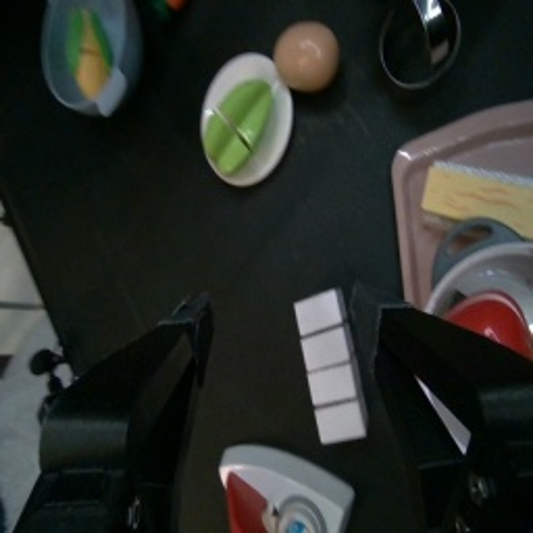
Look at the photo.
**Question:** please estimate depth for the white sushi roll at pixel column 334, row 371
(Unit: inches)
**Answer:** The white sushi roll at pixel column 334, row 371 sits about 10.7in away.

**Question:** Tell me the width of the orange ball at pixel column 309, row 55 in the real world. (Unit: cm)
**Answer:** roughly 6.2cm

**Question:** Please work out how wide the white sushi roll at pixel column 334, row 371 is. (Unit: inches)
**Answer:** Roughly 1.6in.

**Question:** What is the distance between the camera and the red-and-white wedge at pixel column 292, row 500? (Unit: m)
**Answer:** Somewhere near 0.287m.

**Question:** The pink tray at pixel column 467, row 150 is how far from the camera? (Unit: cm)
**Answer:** 27.5cm.

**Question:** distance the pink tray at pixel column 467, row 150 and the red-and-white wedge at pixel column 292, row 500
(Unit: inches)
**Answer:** Somewhere around 10.7in.

